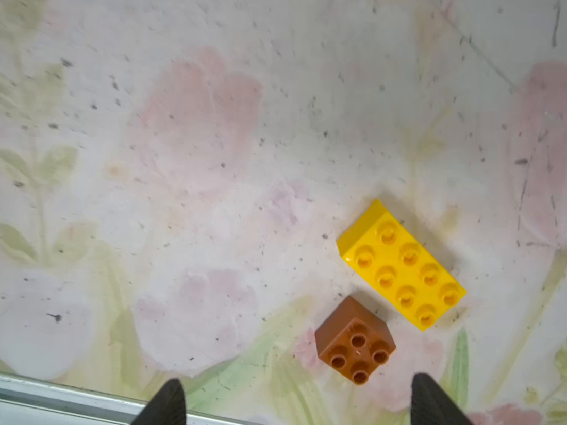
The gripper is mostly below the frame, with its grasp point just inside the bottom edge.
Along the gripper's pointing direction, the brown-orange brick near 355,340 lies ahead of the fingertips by 76 millimetres.
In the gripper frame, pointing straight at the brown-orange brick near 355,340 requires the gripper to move down.
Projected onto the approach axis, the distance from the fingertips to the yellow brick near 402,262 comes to 80 millimetres.
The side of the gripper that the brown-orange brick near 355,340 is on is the right.
